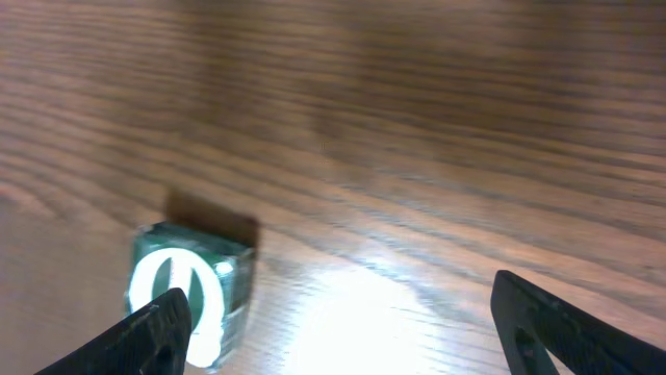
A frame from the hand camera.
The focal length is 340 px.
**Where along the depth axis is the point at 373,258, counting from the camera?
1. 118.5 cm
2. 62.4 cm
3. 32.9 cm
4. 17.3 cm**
4.

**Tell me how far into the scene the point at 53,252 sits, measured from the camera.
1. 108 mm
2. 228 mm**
2.

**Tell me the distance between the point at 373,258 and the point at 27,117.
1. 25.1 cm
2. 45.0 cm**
1.

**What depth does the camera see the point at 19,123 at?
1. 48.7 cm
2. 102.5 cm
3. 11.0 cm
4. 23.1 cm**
4.

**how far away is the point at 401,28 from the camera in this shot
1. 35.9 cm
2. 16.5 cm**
2.

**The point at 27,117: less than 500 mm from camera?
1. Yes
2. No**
1.

